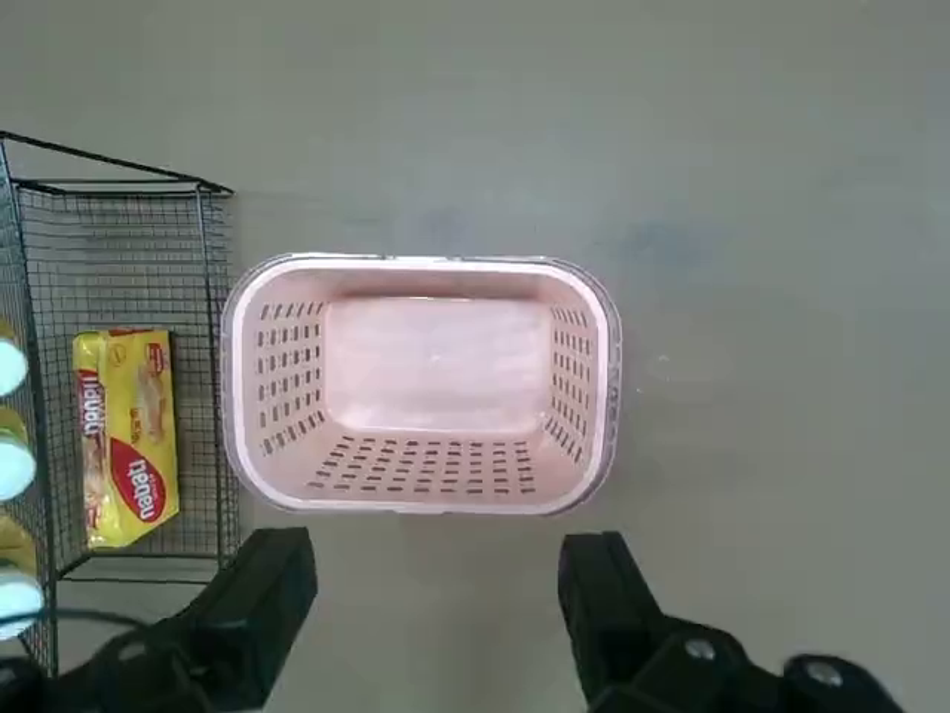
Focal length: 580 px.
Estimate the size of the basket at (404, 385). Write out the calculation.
Physical size ~ 29.7 cm
Edge pixels: (223, 381), (618, 387)
Size in pixels = sqrt((618 - 223)**2 + (387 - 381)**2) = 395 px
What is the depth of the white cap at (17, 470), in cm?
36.9
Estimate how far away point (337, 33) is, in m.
0.565
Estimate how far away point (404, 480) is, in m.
0.497
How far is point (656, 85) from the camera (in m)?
0.567
